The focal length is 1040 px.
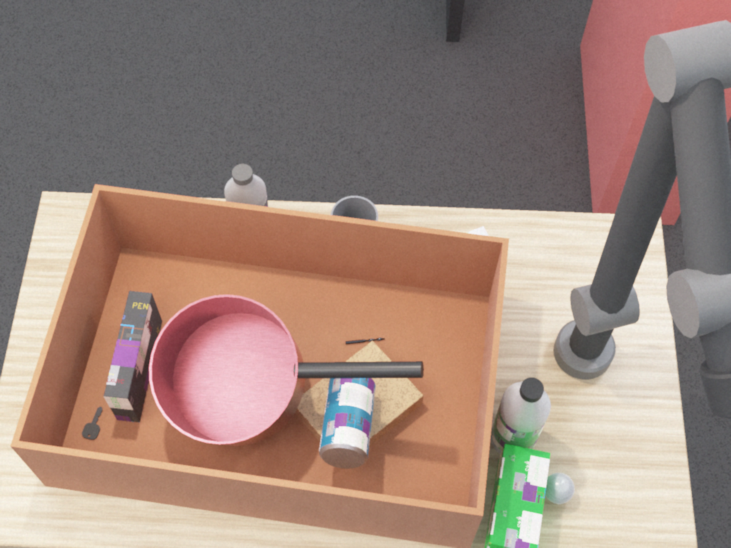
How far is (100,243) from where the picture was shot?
154.2 centimetres

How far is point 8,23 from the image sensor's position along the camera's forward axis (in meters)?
2.948

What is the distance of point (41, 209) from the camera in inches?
66.44

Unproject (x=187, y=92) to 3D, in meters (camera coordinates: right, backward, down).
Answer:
(-0.484, -2.837, -0.494)

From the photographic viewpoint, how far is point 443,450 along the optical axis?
149.7cm

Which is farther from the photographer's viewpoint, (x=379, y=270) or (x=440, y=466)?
(x=379, y=270)

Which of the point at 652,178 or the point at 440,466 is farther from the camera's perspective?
the point at 440,466

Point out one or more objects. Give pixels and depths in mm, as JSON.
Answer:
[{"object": "box", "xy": [133, 357], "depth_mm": 1459}, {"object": "can", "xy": [348, 422], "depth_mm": 1397}]

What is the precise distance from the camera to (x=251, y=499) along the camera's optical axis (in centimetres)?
137.0

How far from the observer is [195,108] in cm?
281.1

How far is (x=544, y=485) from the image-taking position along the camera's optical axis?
140.1cm

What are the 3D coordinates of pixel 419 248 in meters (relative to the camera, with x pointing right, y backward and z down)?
(0.078, -1.517, -0.037)

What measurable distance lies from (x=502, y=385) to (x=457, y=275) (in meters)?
0.177

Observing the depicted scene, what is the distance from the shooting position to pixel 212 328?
4.979ft

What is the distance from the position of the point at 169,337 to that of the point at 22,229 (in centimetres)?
133.8

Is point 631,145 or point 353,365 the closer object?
point 353,365

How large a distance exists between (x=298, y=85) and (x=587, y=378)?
5.092ft

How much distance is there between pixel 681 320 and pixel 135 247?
2.994 ft
